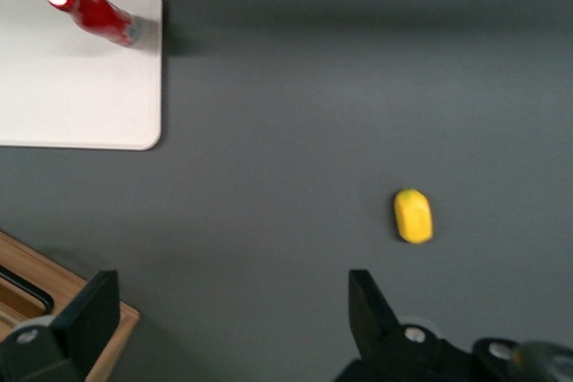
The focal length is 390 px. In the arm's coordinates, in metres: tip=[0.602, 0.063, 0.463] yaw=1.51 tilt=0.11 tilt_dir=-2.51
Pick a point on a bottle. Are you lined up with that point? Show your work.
Bottle: at (93, 12)
Going straight down, the gripper lands at: (270, 162)
Error right in the picture ≈ -0.217 m
Error up in the picture ≈ 0.207 m
Picture right, in the arm's axes = (cos(yaw), sin(yaw)) = (cos(1.51), sin(1.51)) = (0.061, 0.998)
Picture up, in the arm's axes = (-sin(yaw), cos(yaw)) = (-0.998, 0.061)
Move = error right · picture right + error up · picture up = -0.217 · (0.061, 0.998) + 0.207 · (-0.998, 0.061) = (-0.220, -0.204) m
Goal = tip + move = (0.602, 0.063) + (-0.220, -0.204) = (0.382, -0.141) m
Distance to move = √((-0.220)² + (-0.204)²) = 0.300 m
Lined up (within 0.02 m)? 0.300 ≥ 0.02, so no
